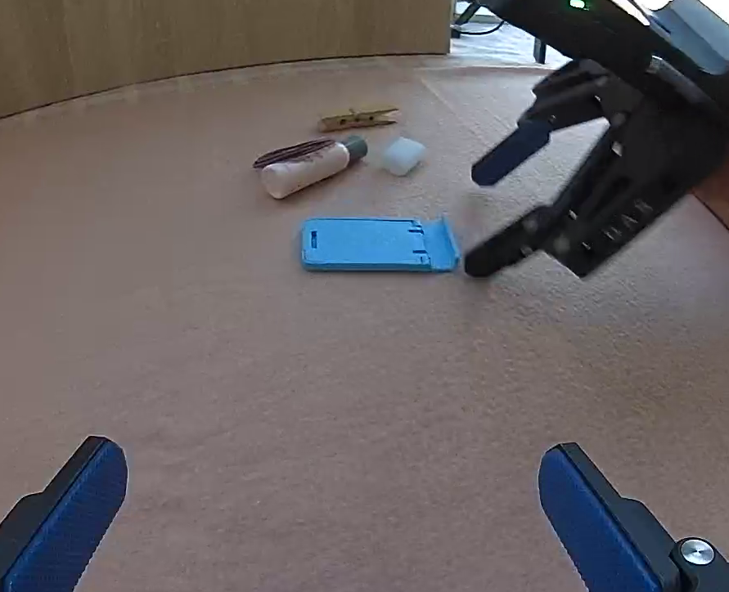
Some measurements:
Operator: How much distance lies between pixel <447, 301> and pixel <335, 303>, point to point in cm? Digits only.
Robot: 5.3
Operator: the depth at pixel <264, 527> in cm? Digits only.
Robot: 15.6
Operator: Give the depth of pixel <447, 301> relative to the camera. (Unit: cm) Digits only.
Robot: 23.7
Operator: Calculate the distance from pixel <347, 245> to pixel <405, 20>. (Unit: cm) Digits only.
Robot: 32.9
